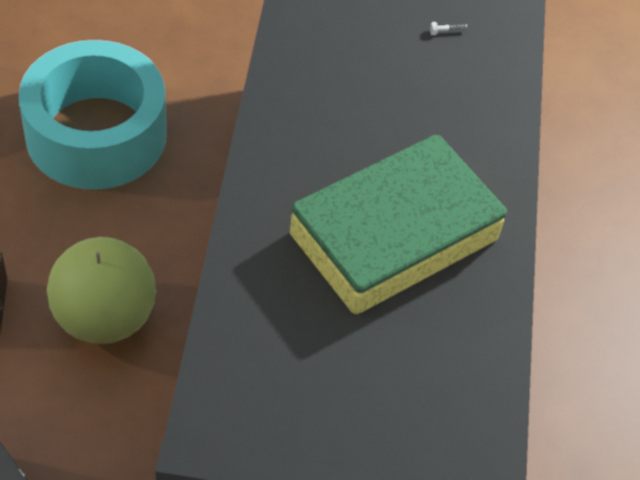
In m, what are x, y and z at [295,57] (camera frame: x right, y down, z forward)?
(-0.014, -0.105, 0.738)

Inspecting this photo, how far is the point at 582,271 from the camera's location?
37.49 inches

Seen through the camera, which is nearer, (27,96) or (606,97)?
(27,96)

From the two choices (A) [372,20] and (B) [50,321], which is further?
(B) [50,321]

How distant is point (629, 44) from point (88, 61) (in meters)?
0.456

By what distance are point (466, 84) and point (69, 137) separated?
1.073 feet

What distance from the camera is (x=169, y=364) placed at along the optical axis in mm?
879

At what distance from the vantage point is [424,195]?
65.4 cm

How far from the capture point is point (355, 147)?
0.702 m

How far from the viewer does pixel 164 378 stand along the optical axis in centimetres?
87.3

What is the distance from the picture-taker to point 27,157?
0.975 meters

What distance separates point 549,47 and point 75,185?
1.362 ft

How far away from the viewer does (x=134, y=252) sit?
863 mm

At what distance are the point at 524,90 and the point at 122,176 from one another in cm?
34.8

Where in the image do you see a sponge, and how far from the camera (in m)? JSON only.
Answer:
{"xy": [396, 222], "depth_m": 0.642}

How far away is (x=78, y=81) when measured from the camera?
0.995 metres

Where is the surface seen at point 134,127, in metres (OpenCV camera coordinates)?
(-0.135, -0.082, 0.938)

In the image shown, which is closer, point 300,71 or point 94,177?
point 300,71
